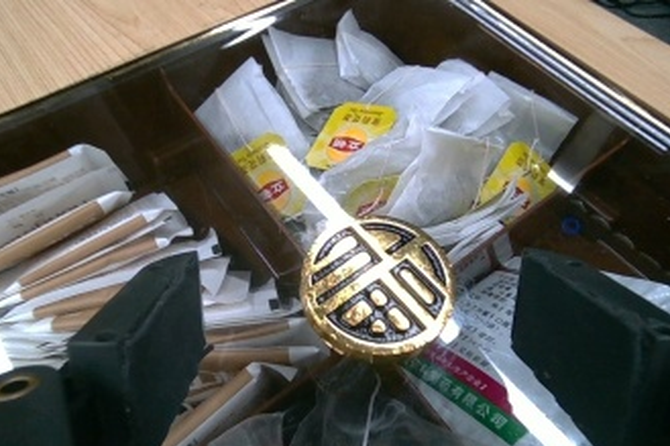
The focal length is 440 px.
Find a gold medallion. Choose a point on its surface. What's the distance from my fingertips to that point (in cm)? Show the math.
Where the fingertips would meet: pixel (356, 270), depth ≈ 11.2 cm
Gold medallion: pixel (377, 286), depth ≈ 9.4 cm
Ahead = object depth − fingertip depth = 9.4 − 11.2 = -1.8 cm
Right of the fingertips ≈ 0.3 cm
Down from the fingertips ≈ 0.2 cm
Distance = √(ahead² + right² + down²) = √((-1.8)² + 0.3² + 0.2²) = 1.8 cm
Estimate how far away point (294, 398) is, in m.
0.112
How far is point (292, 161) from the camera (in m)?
0.167
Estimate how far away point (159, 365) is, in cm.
7.3
